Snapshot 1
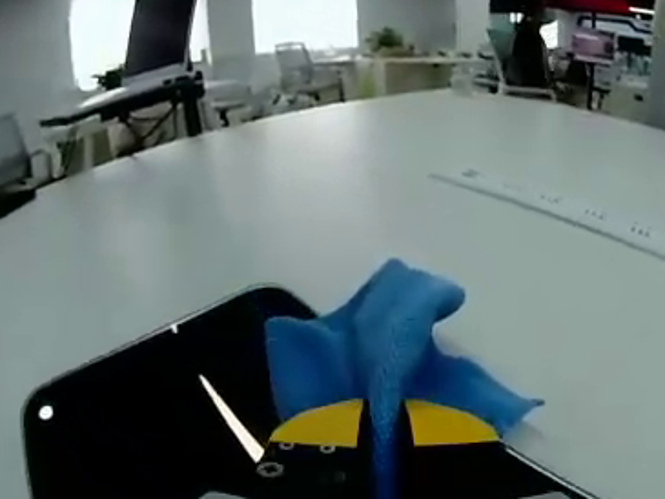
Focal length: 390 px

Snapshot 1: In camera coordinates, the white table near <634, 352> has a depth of 14 cm.
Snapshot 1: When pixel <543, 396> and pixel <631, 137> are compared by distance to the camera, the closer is pixel <543, 396>.
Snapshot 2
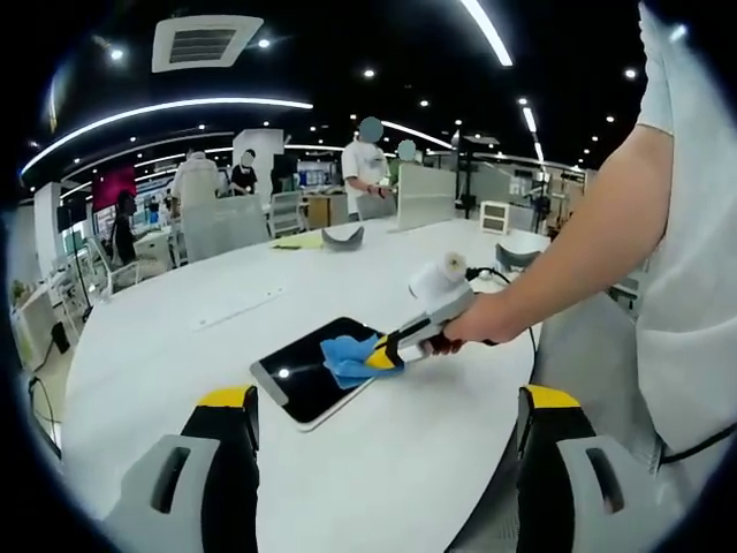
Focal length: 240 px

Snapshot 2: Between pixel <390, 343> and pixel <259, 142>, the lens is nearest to pixel <390, 343>.
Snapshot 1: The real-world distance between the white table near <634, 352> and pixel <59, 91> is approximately 467 cm.
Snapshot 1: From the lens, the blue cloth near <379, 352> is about 12 cm away.
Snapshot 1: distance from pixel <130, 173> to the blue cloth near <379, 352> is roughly 48 cm
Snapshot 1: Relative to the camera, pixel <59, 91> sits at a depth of 314 cm.
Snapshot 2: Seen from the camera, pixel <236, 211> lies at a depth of 104 cm.
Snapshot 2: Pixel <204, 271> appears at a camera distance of 75 cm.
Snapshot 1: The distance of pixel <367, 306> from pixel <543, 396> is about 8 cm.
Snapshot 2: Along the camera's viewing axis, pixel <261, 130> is 442 cm out.
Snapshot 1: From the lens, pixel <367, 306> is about 15 cm away.
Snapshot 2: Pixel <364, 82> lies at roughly 317 cm from the camera.
